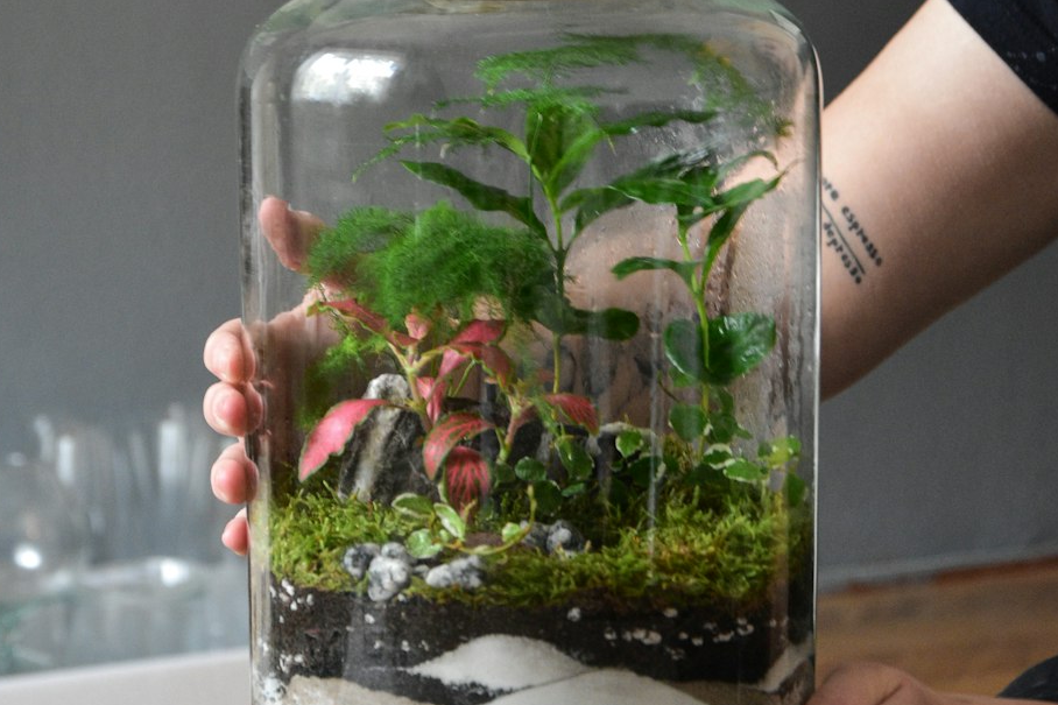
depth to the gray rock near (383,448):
90.2cm
